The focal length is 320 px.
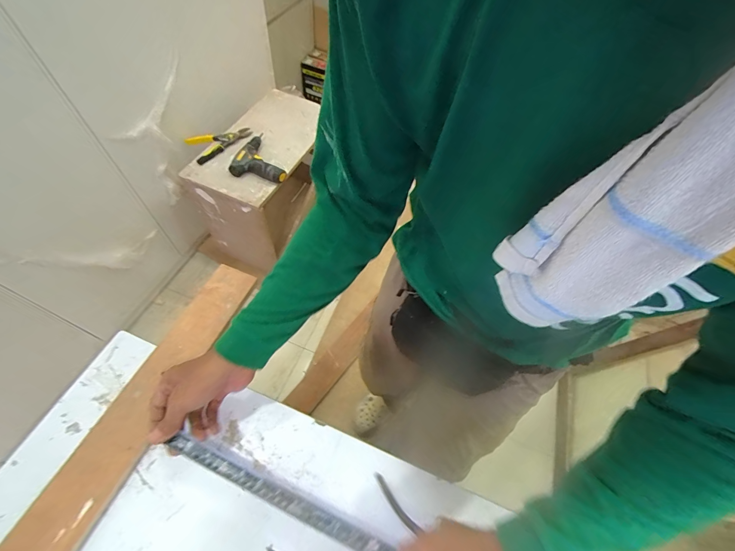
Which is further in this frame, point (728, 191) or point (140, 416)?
point (140, 416)

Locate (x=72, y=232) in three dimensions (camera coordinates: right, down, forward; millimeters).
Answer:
(-828, -120, 908)

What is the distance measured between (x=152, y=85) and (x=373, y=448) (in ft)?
3.983

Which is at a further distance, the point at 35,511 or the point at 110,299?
the point at 110,299

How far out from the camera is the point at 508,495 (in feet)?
4.001

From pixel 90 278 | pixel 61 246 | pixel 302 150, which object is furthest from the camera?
pixel 302 150

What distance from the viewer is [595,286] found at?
0.669 ft

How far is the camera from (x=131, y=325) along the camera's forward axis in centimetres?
124.7

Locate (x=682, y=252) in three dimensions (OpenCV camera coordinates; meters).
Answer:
(0.161, -0.012, 0.166)

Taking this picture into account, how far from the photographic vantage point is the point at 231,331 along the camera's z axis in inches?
15.74

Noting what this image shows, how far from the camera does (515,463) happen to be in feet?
4.149

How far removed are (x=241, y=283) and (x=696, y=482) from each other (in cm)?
60.9

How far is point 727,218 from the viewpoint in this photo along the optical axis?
0.488 ft

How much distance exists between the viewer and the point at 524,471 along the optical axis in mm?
1232

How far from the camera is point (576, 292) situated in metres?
0.214

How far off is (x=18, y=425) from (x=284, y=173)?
1150 mm

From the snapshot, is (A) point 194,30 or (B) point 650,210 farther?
(A) point 194,30

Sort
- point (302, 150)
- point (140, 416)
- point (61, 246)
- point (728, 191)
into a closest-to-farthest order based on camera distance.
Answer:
point (728, 191), point (140, 416), point (61, 246), point (302, 150)

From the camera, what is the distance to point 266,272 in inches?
57.93

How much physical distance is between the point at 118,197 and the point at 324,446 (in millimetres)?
1038

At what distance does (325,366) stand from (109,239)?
86.0 cm

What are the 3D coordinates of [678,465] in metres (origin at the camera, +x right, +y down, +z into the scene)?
(0.263, 0.162, 0.275)
